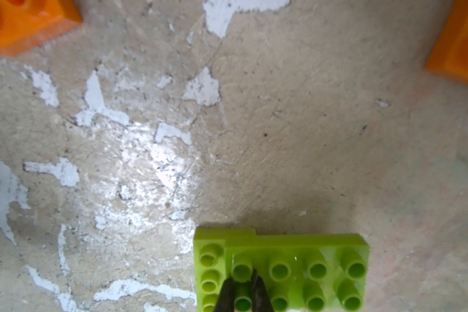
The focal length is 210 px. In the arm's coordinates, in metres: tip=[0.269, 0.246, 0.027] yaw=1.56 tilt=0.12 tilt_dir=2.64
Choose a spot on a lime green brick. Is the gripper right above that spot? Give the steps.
Lime green brick: at (299, 268)
Going straight down, the gripper lands at: (241, 290)
Offset right in the picture ≈ 0.025 m
Offset up in the picture ≈ 0.011 m
Picture right, in the arm's axes = (cos(yaw), sin(yaw)) = (cos(1.56), sin(1.56)) = (0.011, 1.000)
Picture up, in the arm's axes = (-sin(yaw), cos(yaw)) = (-1.000, 0.011)
Move = offset right × picture right + offset up × picture up = 0.025 × (0.011, 1.000) + 0.011 × (-1.000, 0.011) = (-0.011, 0.025) m
New position = tip + move = (0.269, 0.246) + (-0.011, 0.025) = (0.258, 0.271) m
Length of the move = √((-0.011)² + 0.025²) = 0.027 m
Lined up (within 0.02 m)? 0.027 ≥ 0.02, so no
